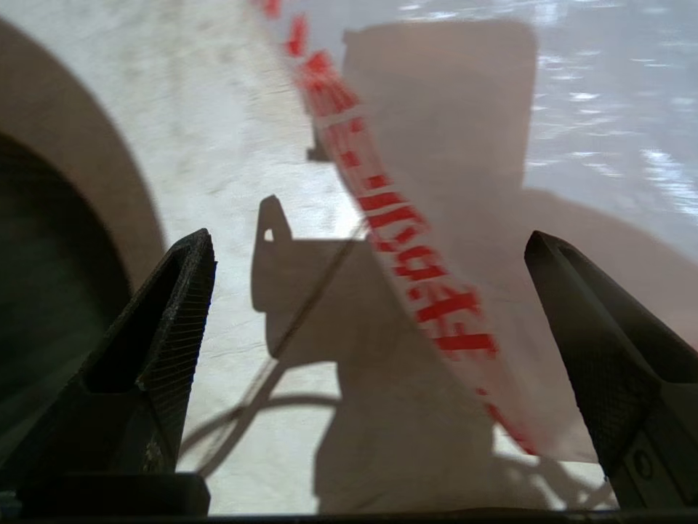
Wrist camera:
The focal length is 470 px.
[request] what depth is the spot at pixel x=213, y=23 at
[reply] Approximately 189 millimetres.
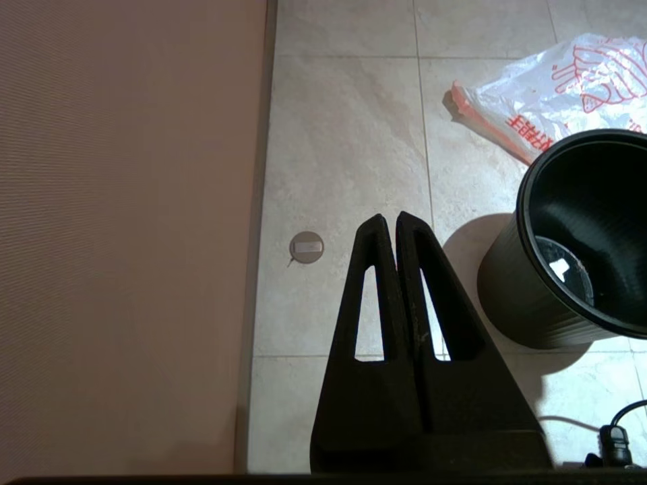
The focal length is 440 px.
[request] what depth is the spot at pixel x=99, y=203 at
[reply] Approximately 305 millimetres.
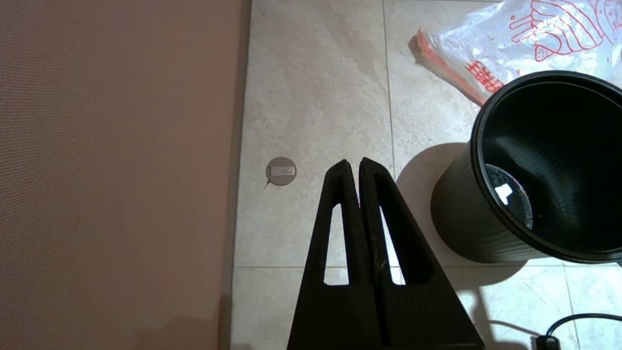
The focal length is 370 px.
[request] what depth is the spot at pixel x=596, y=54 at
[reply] Approximately 688 millimetres.
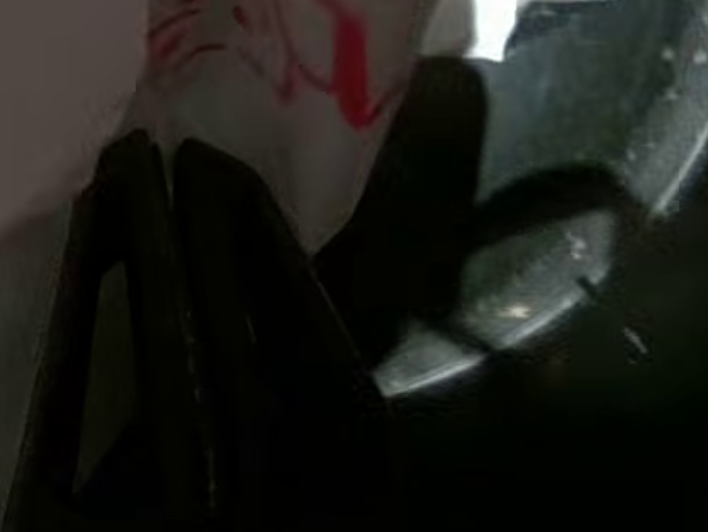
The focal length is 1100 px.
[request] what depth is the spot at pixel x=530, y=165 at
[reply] Approximately 236 millimetres.
